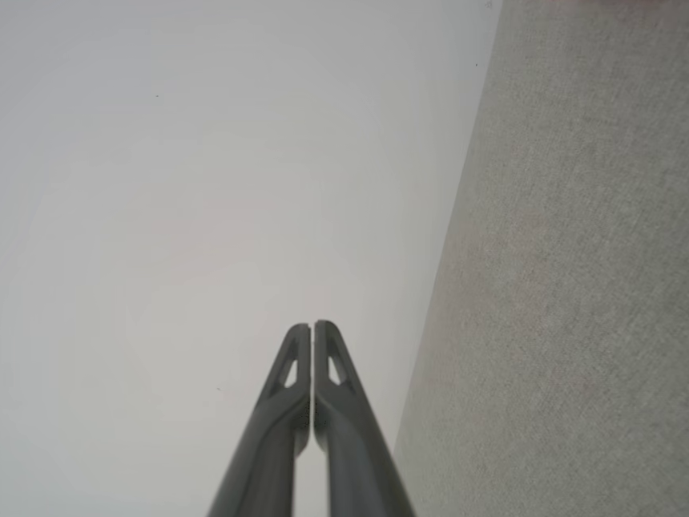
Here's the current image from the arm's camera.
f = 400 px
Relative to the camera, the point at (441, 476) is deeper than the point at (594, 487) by 19.3 centimetres.
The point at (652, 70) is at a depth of 17.5 centimetres.
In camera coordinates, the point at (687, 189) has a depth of 15.8 centimetres.
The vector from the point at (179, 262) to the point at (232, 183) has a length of 13.7 centimetres.
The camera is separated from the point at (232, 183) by 50.4 centimetres.
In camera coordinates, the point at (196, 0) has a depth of 42.2 centimetres.
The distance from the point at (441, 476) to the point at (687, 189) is 33.4 centimetres.
